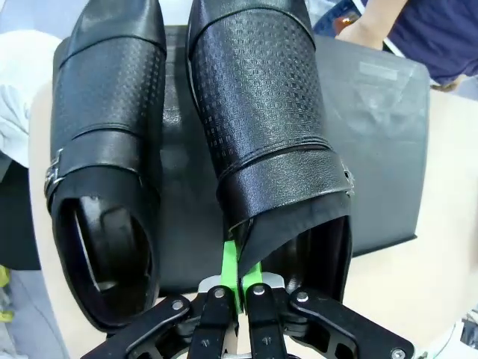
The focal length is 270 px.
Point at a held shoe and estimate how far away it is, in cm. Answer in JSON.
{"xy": [276, 127], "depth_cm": 11.6}
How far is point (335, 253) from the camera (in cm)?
13.4
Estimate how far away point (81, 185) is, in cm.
11.9
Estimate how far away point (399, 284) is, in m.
0.416
